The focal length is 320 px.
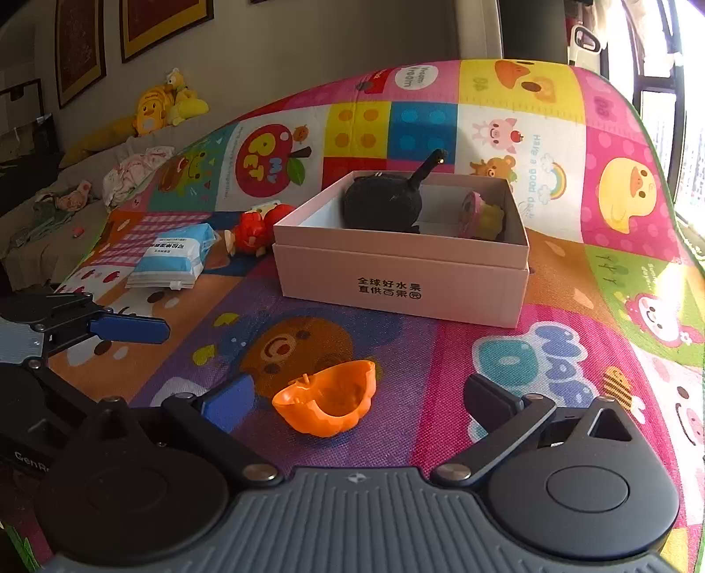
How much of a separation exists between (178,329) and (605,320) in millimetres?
397

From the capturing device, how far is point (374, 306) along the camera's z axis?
26.2 centimetres

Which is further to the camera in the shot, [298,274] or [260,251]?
[260,251]

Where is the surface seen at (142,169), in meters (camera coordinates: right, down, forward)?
(-0.819, -0.484, 0.989)

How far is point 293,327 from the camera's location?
258 mm

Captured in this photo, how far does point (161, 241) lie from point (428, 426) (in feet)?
1.079

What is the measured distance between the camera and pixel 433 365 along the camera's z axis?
0.212 meters

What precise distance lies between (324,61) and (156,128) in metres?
0.863

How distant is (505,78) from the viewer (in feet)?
1.263

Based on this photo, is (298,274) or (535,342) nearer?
(535,342)

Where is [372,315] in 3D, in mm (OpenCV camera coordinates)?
(12, 15, 261)

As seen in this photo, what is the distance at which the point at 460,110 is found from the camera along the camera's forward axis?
407mm

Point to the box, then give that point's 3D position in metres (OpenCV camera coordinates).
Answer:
[399,282], at (0.031, -0.010, 0.240)

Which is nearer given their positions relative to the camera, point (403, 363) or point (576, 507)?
point (576, 507)

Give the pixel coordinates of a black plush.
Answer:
(382,203)

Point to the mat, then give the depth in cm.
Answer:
(507,366), 20.1 cm

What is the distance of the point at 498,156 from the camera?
1.335 ft

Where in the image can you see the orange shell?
(327,402)

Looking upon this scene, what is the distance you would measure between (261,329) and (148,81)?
71.99 inches

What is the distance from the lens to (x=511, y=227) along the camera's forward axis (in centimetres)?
28.2

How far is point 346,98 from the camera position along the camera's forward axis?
1.514 feet

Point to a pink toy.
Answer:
[478, 216]
